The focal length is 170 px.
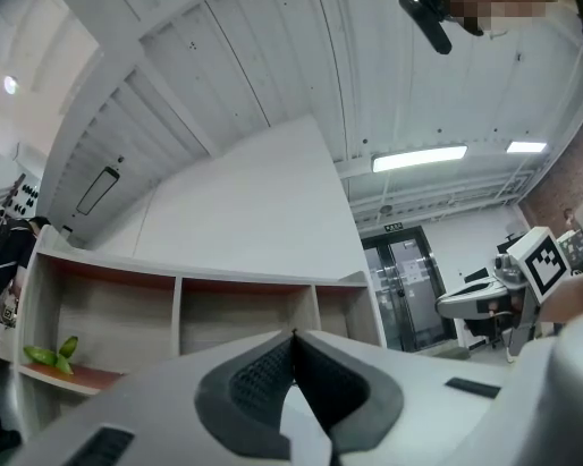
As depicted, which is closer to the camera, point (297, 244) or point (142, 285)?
point (142, 285)

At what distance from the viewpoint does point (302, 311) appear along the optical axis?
1.408ft

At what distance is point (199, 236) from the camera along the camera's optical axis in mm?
1135

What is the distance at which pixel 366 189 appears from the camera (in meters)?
2.420

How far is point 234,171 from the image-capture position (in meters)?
1.363

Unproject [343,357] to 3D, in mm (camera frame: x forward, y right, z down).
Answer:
(68, 25, 59)

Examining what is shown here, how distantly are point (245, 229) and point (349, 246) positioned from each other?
613mm

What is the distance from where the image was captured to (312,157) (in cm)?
115.4

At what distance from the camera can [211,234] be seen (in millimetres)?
1103

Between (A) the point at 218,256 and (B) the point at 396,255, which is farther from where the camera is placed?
(B) the point at 396,255

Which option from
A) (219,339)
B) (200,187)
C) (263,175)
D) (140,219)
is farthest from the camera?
(140,219)

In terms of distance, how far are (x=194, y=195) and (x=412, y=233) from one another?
378.7 centimetres

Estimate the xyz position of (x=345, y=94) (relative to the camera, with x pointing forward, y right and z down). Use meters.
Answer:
(1.345, 0.500, -1.304)

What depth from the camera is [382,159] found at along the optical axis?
58.41 inches

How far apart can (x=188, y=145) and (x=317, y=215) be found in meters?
1.661

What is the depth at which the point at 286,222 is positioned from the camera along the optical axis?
0.953 meters

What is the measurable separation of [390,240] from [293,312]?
3.461 meters

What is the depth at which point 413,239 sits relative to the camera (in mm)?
3070

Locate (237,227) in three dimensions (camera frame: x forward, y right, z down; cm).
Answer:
(105.3, -34.0, -3.9)

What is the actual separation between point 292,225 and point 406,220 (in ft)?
9.549

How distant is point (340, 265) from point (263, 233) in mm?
467

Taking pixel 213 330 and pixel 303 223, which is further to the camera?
pixel 303 223

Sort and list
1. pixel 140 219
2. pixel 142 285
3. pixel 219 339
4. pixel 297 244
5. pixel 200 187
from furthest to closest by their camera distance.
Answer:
1. pixel 140 219
2. pixel 200 187
3. pixel 297 244
4. pixel 219 339
5. pixel 142 285
